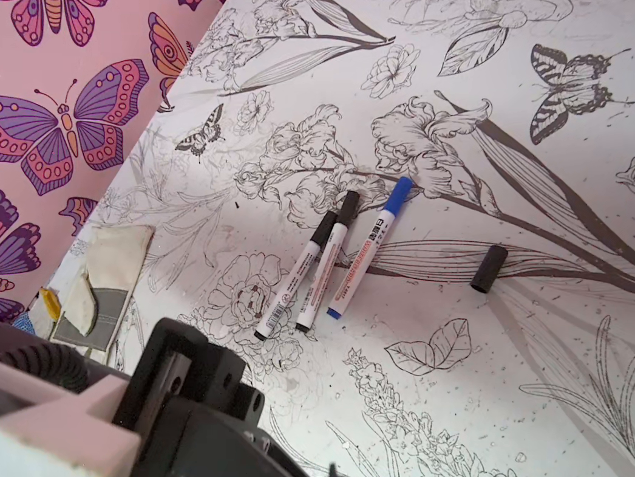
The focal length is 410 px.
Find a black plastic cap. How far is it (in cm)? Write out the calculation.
Pixel: (495, 257)
Edges: (477, 290), (501, 246)
Apparent span = √((501 − 477)² + (290 − 246)²) = 50 px
Actual span ≈ 3.7 cm
Depth = focal length × actual span / apparent span = 410 × 3.7 / 50 = 30.3 cm
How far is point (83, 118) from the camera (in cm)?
66.1
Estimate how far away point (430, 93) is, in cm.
40.5
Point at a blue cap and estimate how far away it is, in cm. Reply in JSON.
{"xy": [402, 189], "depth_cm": 37.3}
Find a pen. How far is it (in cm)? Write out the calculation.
Pixel: (285, 295)
Edges: (259, 338), (335, 213)
Apparent span = √((335 − 259)² + (338 − 213)²) = 146 px
Actual span ≈ 13.5 cm
Depth = focal length × actual span / apparent span = 410 × 13.5 / 146 = 37.9 cm
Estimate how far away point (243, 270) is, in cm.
44.9
